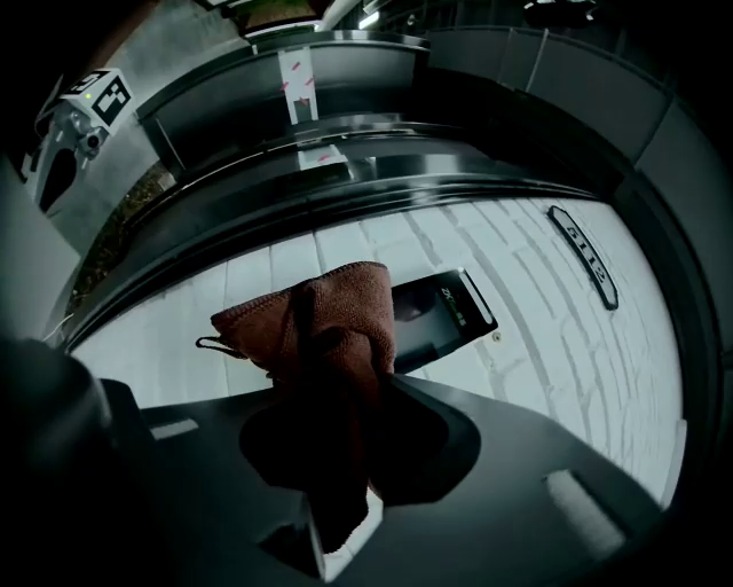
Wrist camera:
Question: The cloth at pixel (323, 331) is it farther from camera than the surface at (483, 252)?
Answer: no

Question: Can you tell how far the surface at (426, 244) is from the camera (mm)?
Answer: around 202 mm

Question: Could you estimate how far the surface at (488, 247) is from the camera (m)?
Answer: around 0.204 m

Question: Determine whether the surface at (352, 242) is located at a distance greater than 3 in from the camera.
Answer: yes

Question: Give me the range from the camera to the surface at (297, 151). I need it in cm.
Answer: around 74.4 cm

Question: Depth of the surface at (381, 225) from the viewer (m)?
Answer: around 0.214 m

